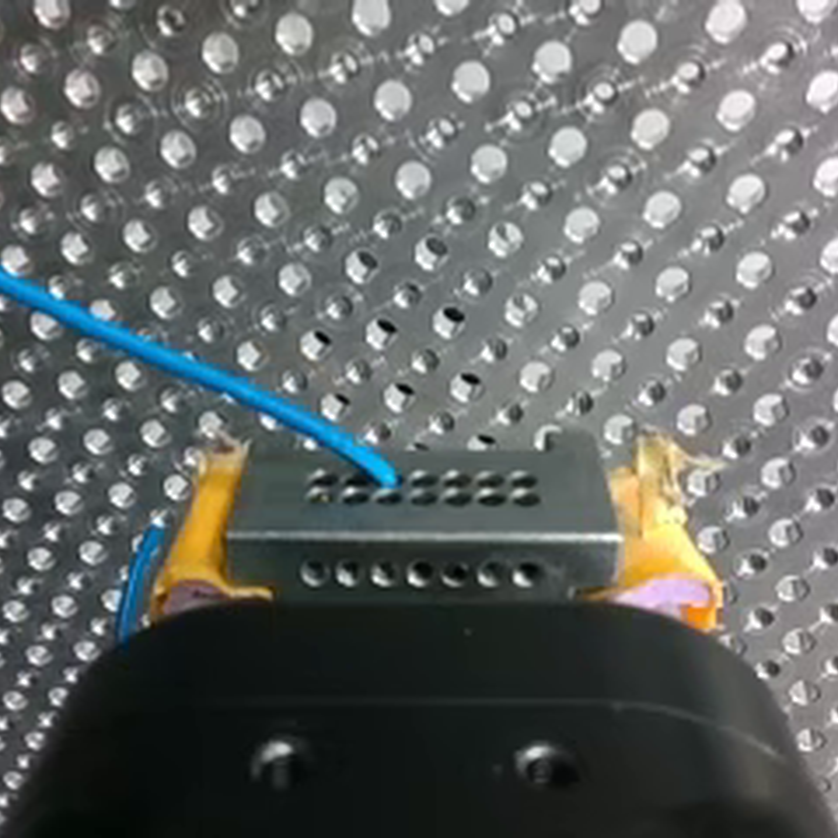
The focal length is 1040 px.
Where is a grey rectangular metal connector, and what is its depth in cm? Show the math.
Pixel: (490, 528)
Opposite edges: (230, 536), (613, 512)
Size in the image = √((613 - 230)² + (536 - 512)²) = 384 px
Actual size ≈ 4.3 cm
Depth = focal length × actual size / size in the image = 1040 × 4.3 / 384 = 11.6 cm
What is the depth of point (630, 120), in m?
0.26
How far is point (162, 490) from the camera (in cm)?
34.0
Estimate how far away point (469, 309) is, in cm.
28.7
